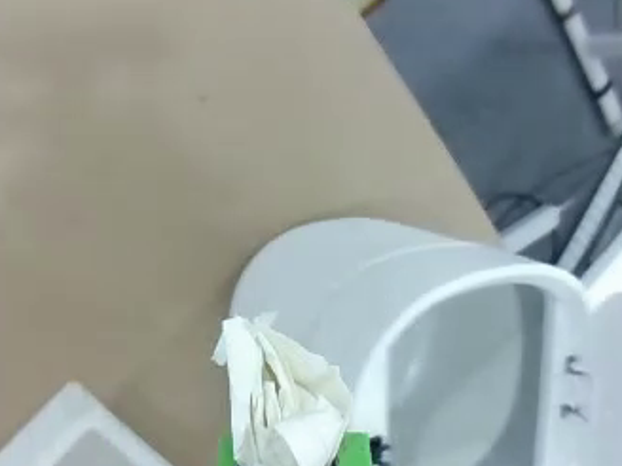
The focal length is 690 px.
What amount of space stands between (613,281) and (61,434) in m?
0.41

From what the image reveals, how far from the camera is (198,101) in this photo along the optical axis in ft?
1.09

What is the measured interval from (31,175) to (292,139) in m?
0.13

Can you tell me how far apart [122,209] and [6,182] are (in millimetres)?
57

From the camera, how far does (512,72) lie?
61.05 inches

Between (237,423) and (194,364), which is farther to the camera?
(194,364)

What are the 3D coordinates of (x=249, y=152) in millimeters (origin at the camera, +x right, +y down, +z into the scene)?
(-31, -41, 346)

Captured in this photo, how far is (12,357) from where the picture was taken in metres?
0.31

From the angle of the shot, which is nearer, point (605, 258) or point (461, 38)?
point (605, 258)

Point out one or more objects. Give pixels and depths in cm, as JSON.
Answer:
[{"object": "white round bin", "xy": [463, 385], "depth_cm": 37.9}]

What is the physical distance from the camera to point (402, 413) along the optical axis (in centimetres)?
39.8

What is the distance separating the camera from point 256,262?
0.35 metres

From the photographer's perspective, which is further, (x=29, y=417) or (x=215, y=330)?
(x=215, y=330)

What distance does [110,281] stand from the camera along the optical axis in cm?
32.6

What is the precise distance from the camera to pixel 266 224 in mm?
356

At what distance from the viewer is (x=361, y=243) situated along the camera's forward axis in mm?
311

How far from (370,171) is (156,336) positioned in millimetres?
146

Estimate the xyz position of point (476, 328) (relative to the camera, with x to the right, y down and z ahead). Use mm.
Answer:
(90, 51, 364)
